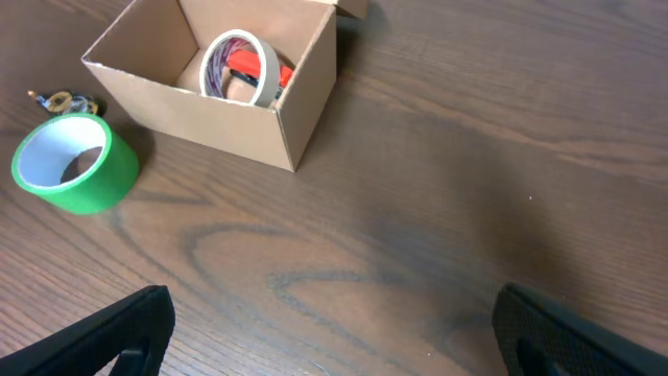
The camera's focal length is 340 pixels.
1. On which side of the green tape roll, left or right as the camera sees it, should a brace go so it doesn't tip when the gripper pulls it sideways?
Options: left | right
right
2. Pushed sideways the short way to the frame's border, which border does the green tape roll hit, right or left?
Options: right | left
left
